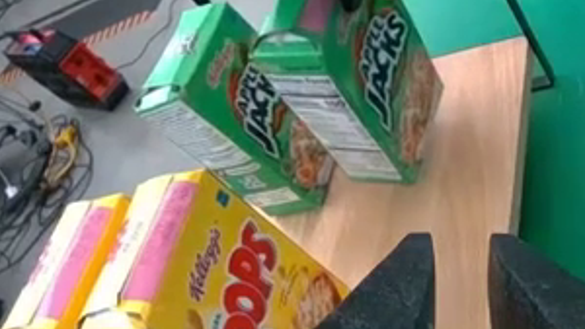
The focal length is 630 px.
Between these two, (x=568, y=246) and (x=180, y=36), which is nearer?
(x=568, y=246)

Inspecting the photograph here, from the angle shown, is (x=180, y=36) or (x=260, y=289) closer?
(x=260, y=289)

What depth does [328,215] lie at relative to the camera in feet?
1.308

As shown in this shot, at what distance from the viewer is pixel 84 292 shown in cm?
28.5

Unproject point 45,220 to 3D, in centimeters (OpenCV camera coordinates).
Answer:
(-95.9, 22.3, 271.1)

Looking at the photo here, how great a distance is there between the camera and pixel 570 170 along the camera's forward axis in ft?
1.171

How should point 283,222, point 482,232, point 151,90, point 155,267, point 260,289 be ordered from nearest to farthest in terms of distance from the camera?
point 155,267 → point 260,289 → point 482,232 → point 151,90 → point 283,222

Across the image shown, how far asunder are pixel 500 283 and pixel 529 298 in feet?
0.044

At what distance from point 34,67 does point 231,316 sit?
118.24 inches

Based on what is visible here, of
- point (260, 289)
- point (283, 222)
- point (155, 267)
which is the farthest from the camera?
point (283, 222)

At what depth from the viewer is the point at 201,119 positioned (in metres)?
0.351

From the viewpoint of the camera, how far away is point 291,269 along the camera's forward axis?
12.36 inches

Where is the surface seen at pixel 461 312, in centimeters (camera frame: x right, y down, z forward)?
(8.3, 7.3, 30.2)

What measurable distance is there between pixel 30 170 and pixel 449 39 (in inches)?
111.76

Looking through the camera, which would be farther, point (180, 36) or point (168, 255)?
point (180, 36)

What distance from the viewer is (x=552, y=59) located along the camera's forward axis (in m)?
0.416

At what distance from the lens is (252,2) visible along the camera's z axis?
283.6 centimetres

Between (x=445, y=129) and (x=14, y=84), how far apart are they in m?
3.779

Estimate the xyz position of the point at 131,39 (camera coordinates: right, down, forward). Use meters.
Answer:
(-0.791, -0.631, 3.352)

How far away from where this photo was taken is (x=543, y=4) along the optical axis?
45.4cm

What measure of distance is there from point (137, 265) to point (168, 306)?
21 mm

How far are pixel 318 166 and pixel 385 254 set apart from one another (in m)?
0.082

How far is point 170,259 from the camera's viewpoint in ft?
0.859
